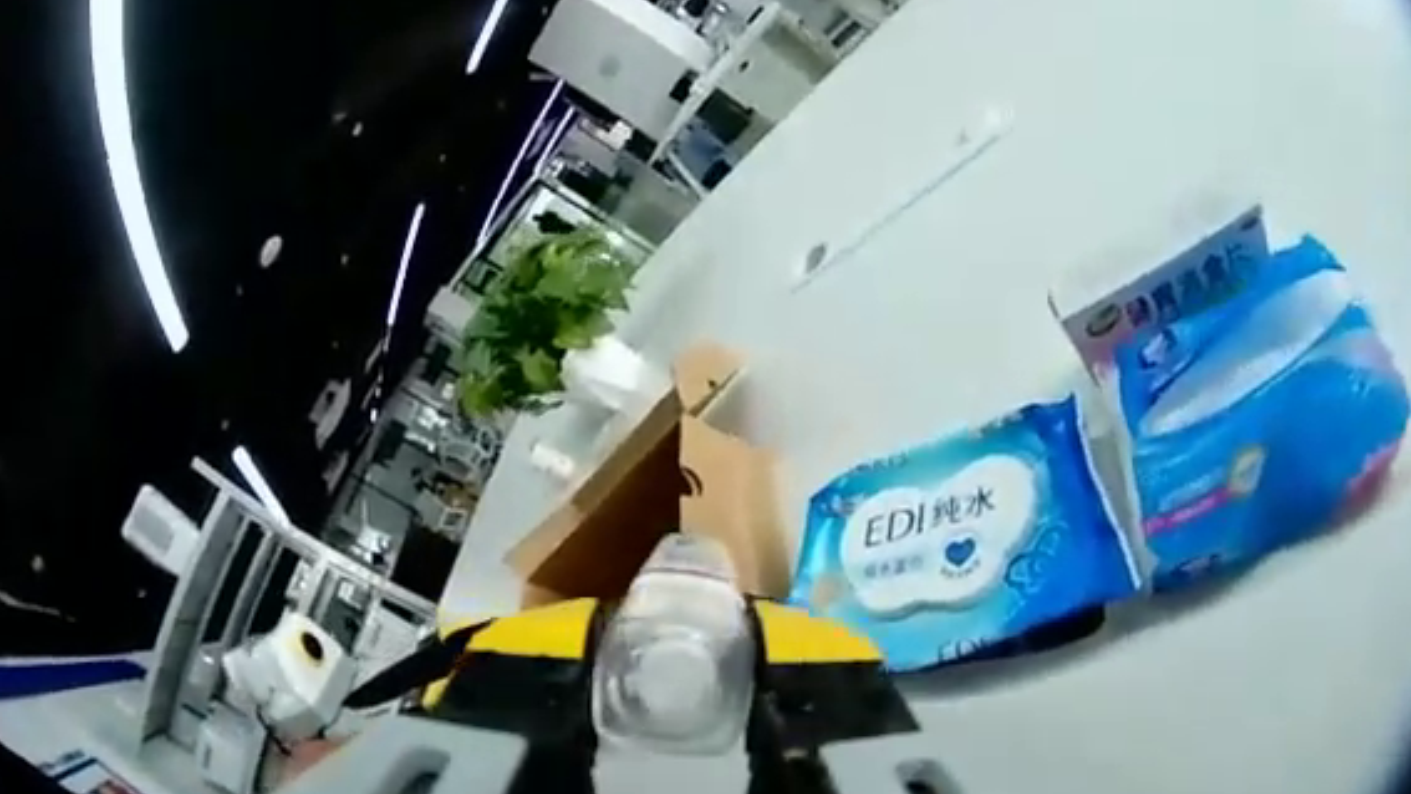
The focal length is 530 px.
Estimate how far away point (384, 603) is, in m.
1.94
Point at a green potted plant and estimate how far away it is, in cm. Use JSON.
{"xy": [546, 307], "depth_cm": 79.2}
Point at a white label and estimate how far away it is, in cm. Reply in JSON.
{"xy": [939, 543], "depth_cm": 20.7}
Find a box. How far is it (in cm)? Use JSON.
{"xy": [576, 556], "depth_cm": 50.0}
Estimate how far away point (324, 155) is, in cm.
275.7
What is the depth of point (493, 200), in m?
5.75
